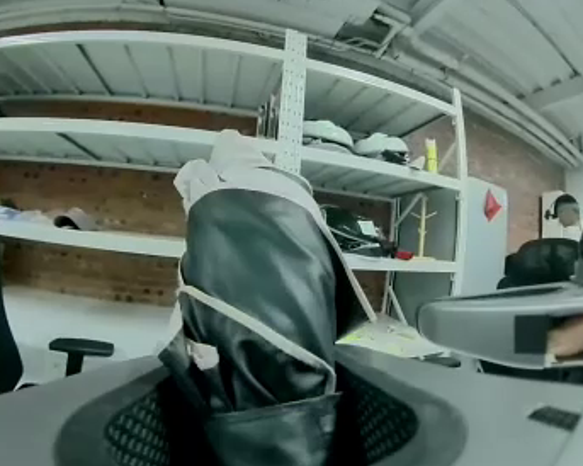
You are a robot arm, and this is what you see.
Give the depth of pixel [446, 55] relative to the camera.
5.2 ft.

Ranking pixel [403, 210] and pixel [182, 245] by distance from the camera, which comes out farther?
Pixel [403, 210].

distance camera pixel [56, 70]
2.8 ft.

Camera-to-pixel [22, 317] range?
2.5 ft.

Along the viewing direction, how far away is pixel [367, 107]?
4.5 ft.

